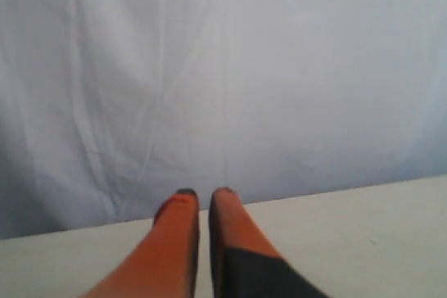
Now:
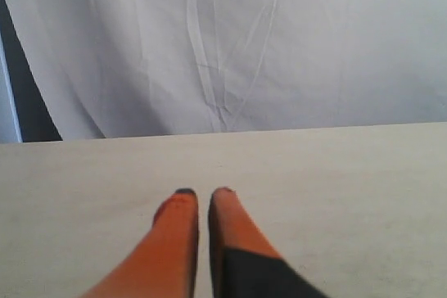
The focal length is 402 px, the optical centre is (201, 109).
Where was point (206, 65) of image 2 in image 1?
[96, 152]
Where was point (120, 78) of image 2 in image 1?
[4, 173]
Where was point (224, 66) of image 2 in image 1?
[115, 152]
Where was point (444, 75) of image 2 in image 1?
[308, 146]
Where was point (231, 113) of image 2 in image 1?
[124, 196]
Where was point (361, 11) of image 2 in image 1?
[235, 97]
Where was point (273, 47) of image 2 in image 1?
[160, 132]
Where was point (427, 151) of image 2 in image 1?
[295, 226]
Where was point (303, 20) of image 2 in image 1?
[186, 106]
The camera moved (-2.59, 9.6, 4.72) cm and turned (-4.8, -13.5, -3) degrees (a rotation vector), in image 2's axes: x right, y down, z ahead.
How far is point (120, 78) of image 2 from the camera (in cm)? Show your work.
In image 1: (4, 173)
Lens distortion: small
Corrected for the turn = (4, 173) rotated by (4.8, 13.5, 3) degrees = (110, 128)
Shift in y = 128 - 78 = 50 px
Pixels from centre = 128 - 109 = 19 px
Depth = (focal length * move down - pixels from centre * move ahead) / shift = (402 * 9.6 - 19 * 4.72) / 50 = (3859.2 - 89.68) / 50 = 3769.52 / 50 = 75.4 cm
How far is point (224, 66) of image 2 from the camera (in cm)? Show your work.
In image 1: (115, 152)
Lens distortion: small
Corrected for the turn = (115, 152) rotated by (4.8, 13.5, 3) degrees = (210, 115)
Shift in y = 115 - 66 = 49 px
Pixels from centre = 115 - 109 = 6 px
Depth = (focal length * move down - pixels from centre * move ahead) / shift = (402 * 9.6 - 6 * 4.72) / 49 = (3859.2 - 28.32) / 49 = 3830.88 / 49 = 78.2 cm
